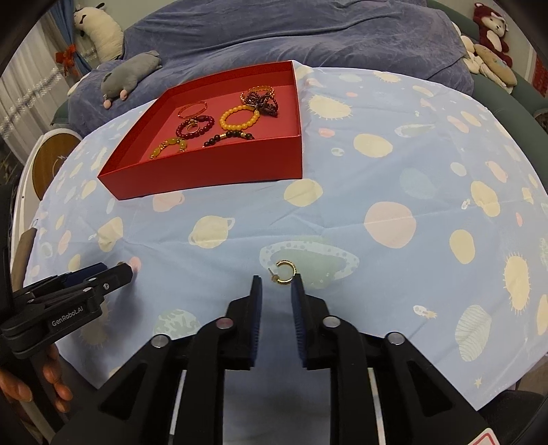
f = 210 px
The cloth-covered table @ [428, 192] sits 16.7 cm from the camera.
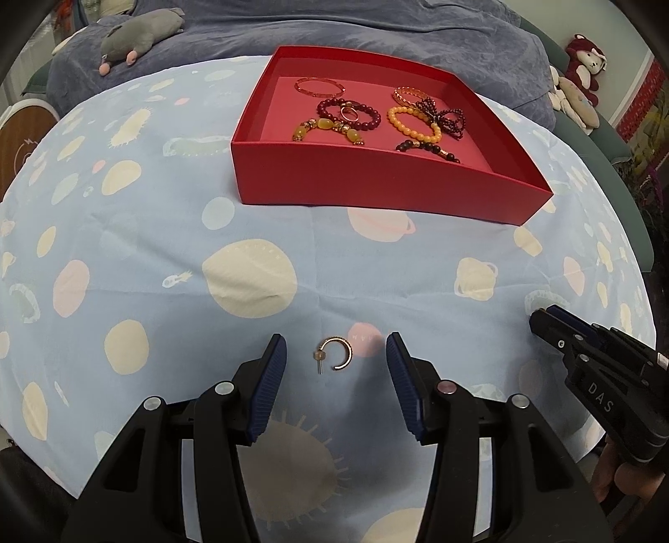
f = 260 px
The point at [262, 411] sits 7.9 cm from the camera.
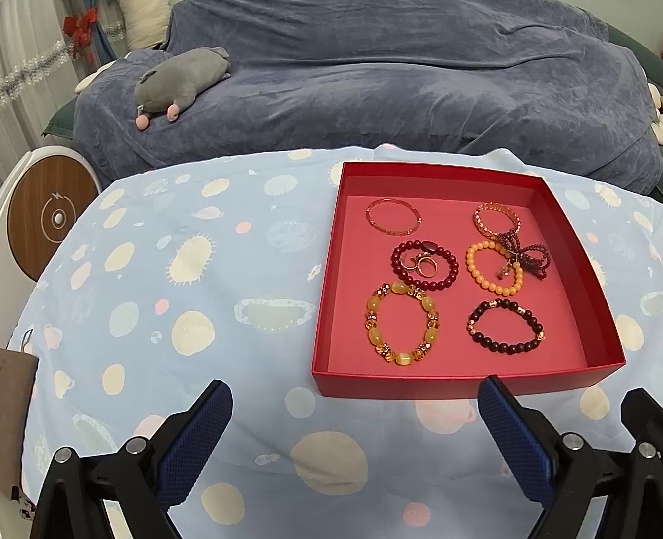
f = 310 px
The blue patterned tablecloth @ [179, 316] sits 27.1 cm from the camera.
